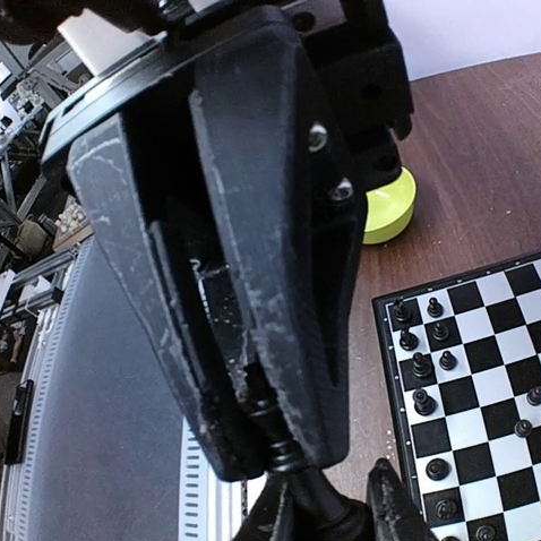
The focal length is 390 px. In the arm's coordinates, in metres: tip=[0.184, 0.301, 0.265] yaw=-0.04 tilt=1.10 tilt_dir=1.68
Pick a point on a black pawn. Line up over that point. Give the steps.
Black pawn: pixel (424, 402)
Spot straight below the gripper: (334, 474)
Error right in the picture ≈ 0.014 m
Error up in the picture ≈ 0.087 m
Picture right, in the arm's axes = (cos(yaw), sin(yaw)) = (cos(-0.04), sin(-0.04)) = (0.999, -0.040)
Picture up, in the arm's axes = (-sin(yaw), cos(yaw)) = (0.040, 0.999)
Move = error right × picture right + error up × picture up = 0.014 × (0.999, -0.040) + 0.087 × (0.040, 0.999) = (0.017, 0.086) m
Goal = tip + move = (0.184, 0.301) + (0.017, 0.086) = (0.201, 0.387) m
Length of the move = √(0.017² + 0.086²) = 0.088 m
Already lined up (within 0.02 m)? 0.088 ≥ 0.02, so no
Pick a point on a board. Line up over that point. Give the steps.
Board: pixel (520, 317)
Spot straight below the gripper: (334, 474)
Error right in the picture ≈ 0.115 m
Error up in the picture ≈ 0.152 m
Picture right, in the arm's axes = (cos(yaw), sin(yaw)) = (cos(-0.04), sin(-0.04)) = (0.999, -0.040)
Picture up, in the arm's axes = (-sin(yaw), cos(yaw)) = (0.040, 0.999)
Move = error right × picture right + error up × picture up = 0.115 × (0.999, -0.040) + 0.152 × (0.040, 0.999) = (0.121, 0.147) m
Goal = tip + move = (0.184, 0.301) + (0.121, 0.147) = (0.305, 0.448) m
Length of the move = √(0.121² + 0.147²) = 0.190 m
Already lined up (within 0.02 m)? 0.190 ≥ 0.02, so no
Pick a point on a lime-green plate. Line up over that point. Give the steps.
Lime-green plate: pixel (398, 200)
Spot straight below the gripper: (334, 474)
Error right in the picture ≈ 0.020 m
Error up in the picture ≈ 0.328 m
Picture right, in the arm's axes = (cos(yaw), sin(yaw)) = (cos(-0.04), sin(-0.04)) = (0.999, -0.040)
Picture up, in the arm's axes = (-sin(yaw), cos(yaw)) = (0.040, 0.999)
Move = error right × picture right + error up × picture up = 0.020 × (0.999, -0.040) + 0.328 × (0.040, 0.999) = (0.033, 0.327) m
Goal = tip + move = (0.184, 0.301) + (0.033, 0.327) = (0.217, 0.628) m
Length of the move = √(0.033² + 0.327²) = 0.329 m
Already lined up (within 0.02 m)? 0.329 ≥ 0.02, so no
